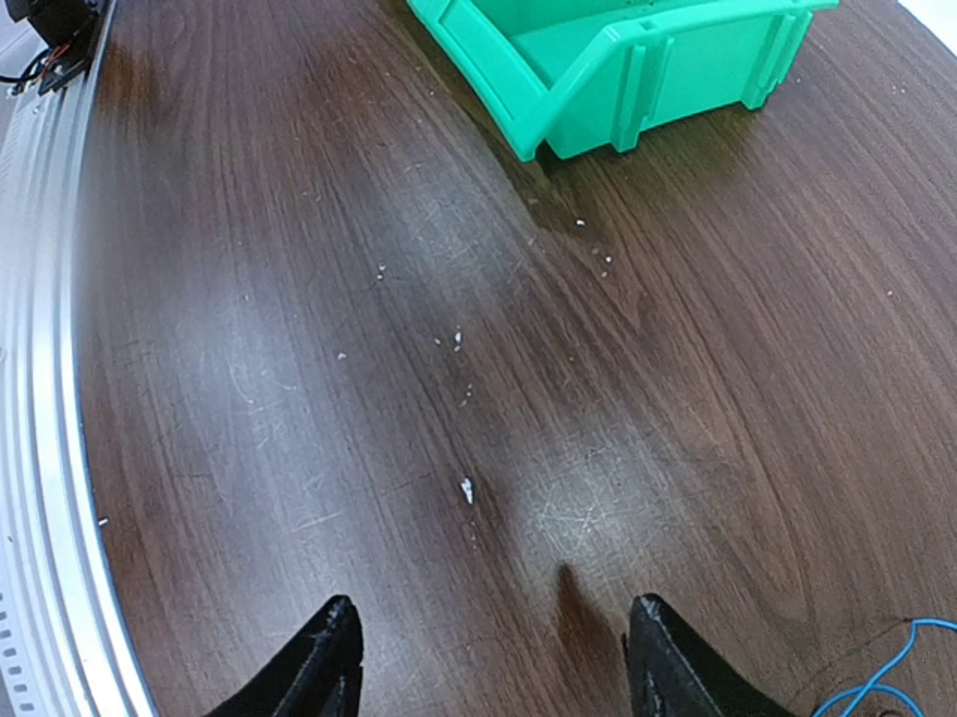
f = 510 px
Query: fingers to the green bin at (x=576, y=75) how far
Result: 7.1 inches
